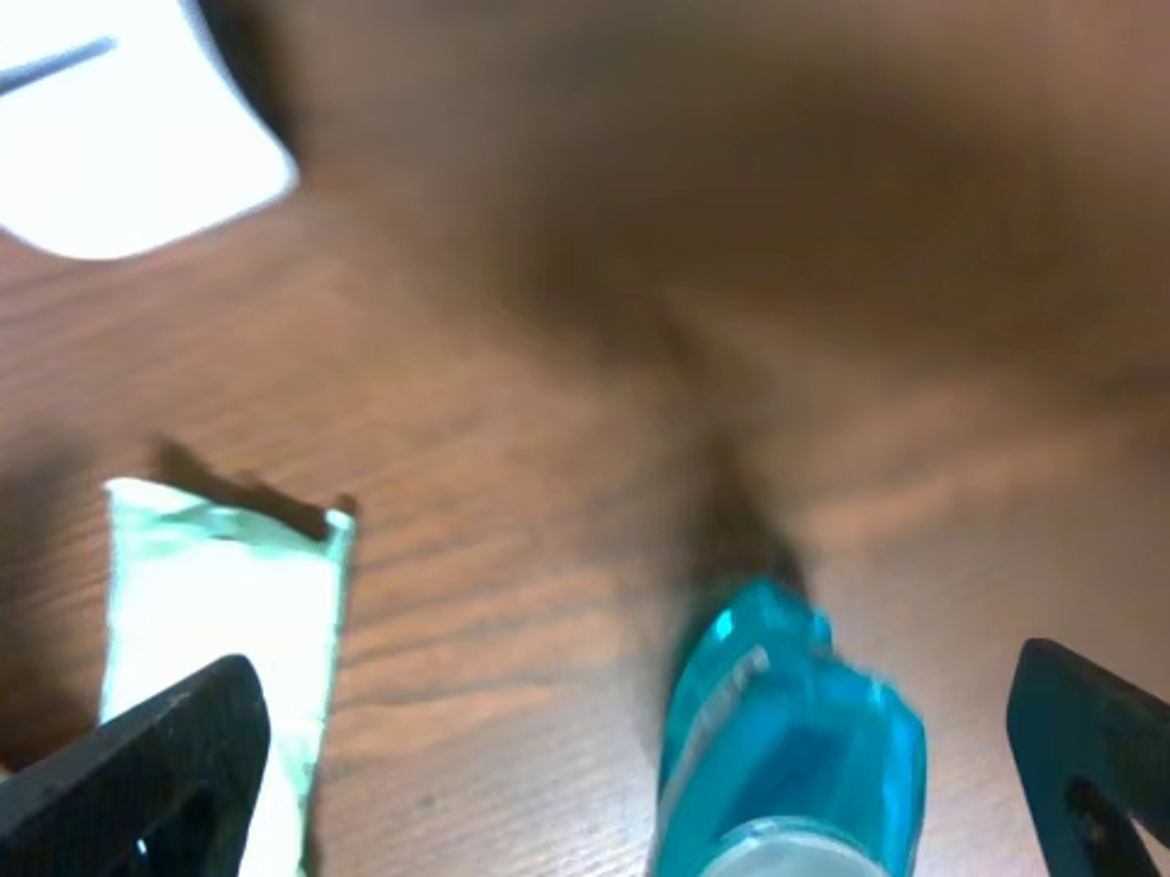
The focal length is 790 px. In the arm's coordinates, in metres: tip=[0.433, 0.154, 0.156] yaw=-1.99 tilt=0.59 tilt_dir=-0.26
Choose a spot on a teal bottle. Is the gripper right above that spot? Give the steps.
Teal bottle: pixel (793, 753)
Going straight down, the gripper lands at: (676, 622)
Error right in the image: about 0.023 m
Error up in the image: about -0.010 m
Image right, in the arm's axes = (cos(yaw), sin(yaw)) = (cos(-1.99), sin(-1.99)) = (-0.407, -0.913)
Image up, in the arm's axes = (-sin(yaw), cos(yaw)) = (0.913, -0.407)
Move = error right * image right + error up * image up = 0.023 * (-0.407, -0.913) + (-0.010) * (0.913, -0.407) = (-0.018, -0.017) m
Goal = tip + move = (0.433, 0.154) + (-0.018, -0.017) = (0.415, 0.137) m
Length of the move = sqrt((-0.018)^2 + (-0.017)^2) = 0.025 m
Lined up (within 0.02 m)? 0.025 >= 0.02, so no
